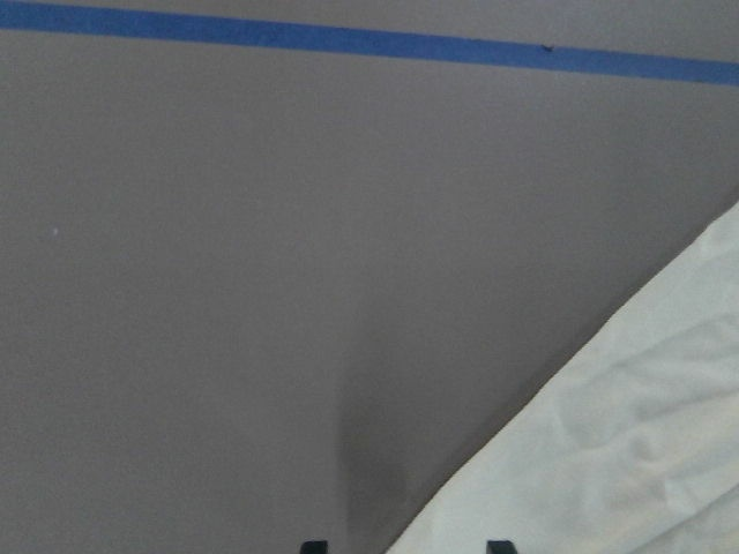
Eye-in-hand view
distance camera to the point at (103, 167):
17.1 centimeters
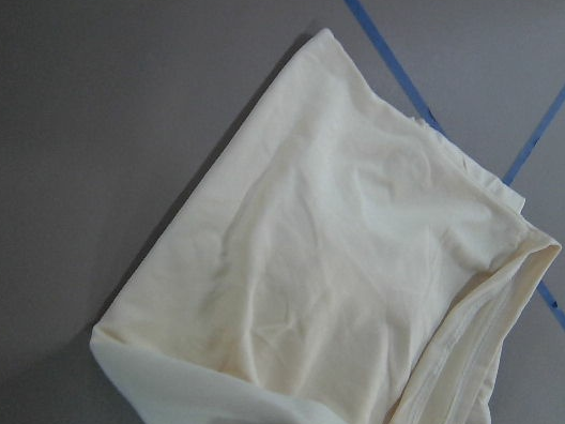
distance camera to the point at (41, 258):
25.2 centimeters
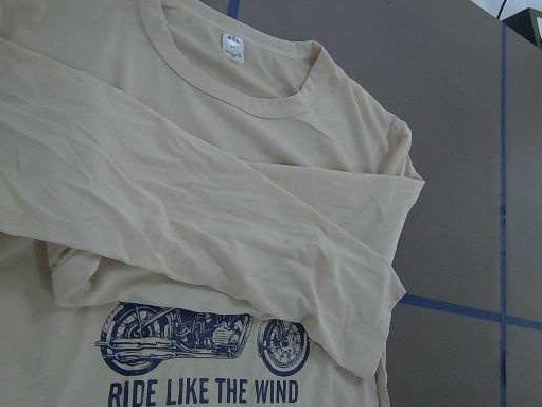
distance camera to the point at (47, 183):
31.6 centimeters
